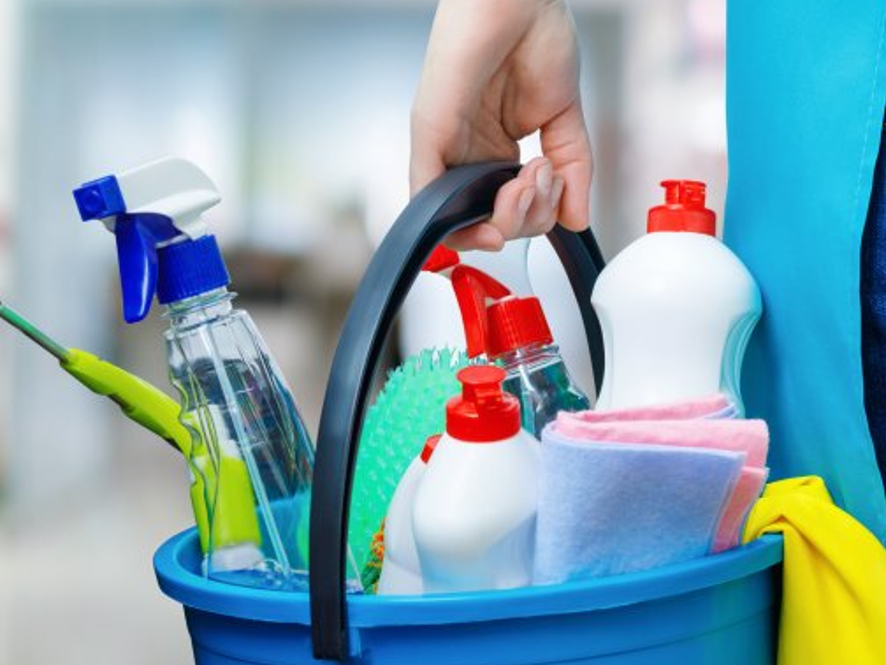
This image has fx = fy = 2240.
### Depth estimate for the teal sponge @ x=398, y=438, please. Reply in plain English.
Somewhere near 1141 millimeters.

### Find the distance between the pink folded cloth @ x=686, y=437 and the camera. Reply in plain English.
About 985 millimeters from the camera.

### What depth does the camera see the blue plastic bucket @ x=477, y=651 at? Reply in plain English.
I'd estimate 950 millimeters.

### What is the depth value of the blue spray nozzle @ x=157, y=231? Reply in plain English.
Roughly 1054 millimeters from the viewpoint.

